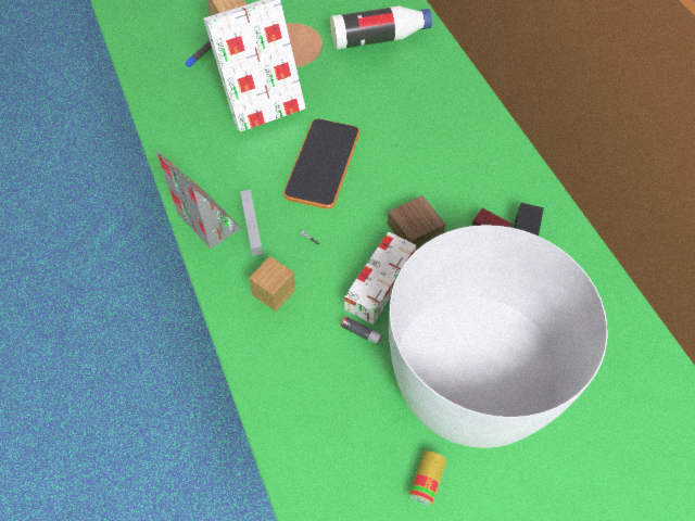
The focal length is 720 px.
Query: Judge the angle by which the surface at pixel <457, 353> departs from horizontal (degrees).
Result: About 0°
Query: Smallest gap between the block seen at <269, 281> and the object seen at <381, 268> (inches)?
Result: About 2.6 inches
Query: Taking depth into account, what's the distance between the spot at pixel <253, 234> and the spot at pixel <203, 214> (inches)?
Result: About 3.1 inches
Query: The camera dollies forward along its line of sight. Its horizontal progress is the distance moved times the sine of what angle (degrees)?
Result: About 32°
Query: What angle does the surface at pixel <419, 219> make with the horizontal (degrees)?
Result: About 0°
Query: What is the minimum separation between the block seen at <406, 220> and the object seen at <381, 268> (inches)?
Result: About 0.2 inches
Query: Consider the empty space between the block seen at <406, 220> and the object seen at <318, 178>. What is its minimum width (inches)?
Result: About 3.0 inches
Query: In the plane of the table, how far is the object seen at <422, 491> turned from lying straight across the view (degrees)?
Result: About 68°
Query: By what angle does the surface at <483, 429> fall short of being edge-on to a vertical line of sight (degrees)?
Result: About 4°
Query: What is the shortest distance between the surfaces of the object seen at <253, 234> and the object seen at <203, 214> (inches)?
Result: About 0.3 inches
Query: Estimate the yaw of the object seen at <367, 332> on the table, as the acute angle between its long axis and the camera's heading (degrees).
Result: About 60°
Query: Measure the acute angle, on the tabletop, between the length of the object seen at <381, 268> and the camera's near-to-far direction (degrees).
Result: About 30°
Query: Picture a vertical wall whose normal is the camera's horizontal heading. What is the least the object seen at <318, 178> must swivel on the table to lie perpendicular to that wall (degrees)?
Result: About 15°
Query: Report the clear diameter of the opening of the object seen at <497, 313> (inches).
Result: About 8.5 inches
